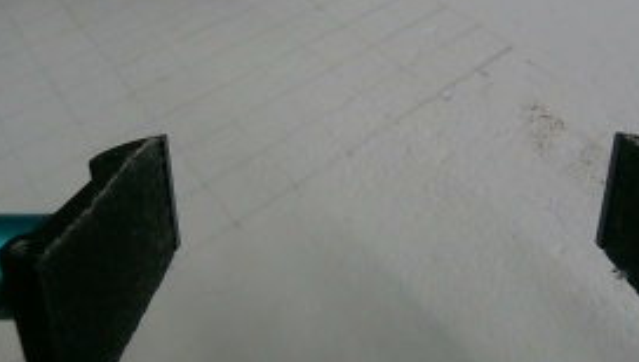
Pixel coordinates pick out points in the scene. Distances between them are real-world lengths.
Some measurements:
How much is the distance from point column 550, row 224 to point column 487, row 163? No need to be exact. Don't use digits.
Three centimetres

How far away does point column 550, row 224 sit from the point where this was shot? No need to be exact. Don't use digits.
Seventeen centimetres

I want to know how far point column 90, row 104 is from the camera. No need to be exact. Don't use digits.
Twenty-one centimetres

What's the distance from my viewpoint to point column 487, row 163? No need to be exact. Don't use digits.
Eighteen centimetres

What's the camera's distance to point column 456, row 193? No need to be exact. Don't use digits.
Eighteen centimetres

Depth reading at point column 487, row 287? No need to be exact. Don't use digits.
Fifteen centimetres

Depth to point column 496, row 144, please. No need to be exact. Don't use digits.
Nineteen centimetres

Camera distance of point column 315, row 8? No need to be exact. Don't use digits.
Twenty-four centimetres

